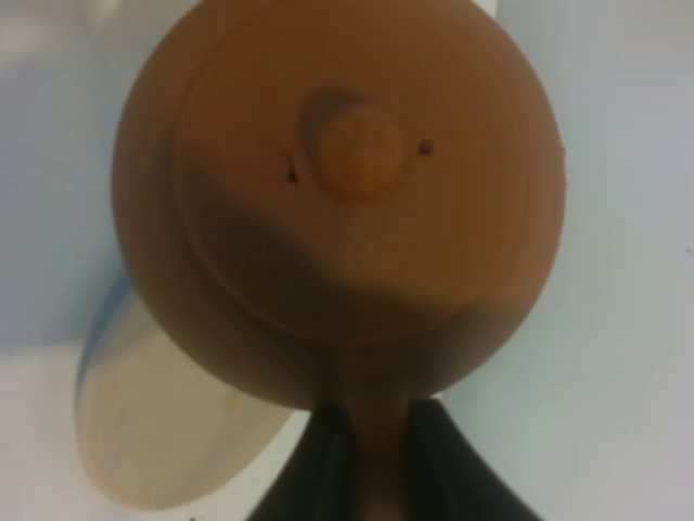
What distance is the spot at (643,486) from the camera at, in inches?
18.2 in
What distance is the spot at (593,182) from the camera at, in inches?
15.0 in
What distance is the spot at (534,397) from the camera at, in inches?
18.0 in
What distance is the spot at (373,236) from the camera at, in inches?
5.0 in
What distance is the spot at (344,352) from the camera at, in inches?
4.8 in
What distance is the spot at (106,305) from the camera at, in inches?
7.7 in
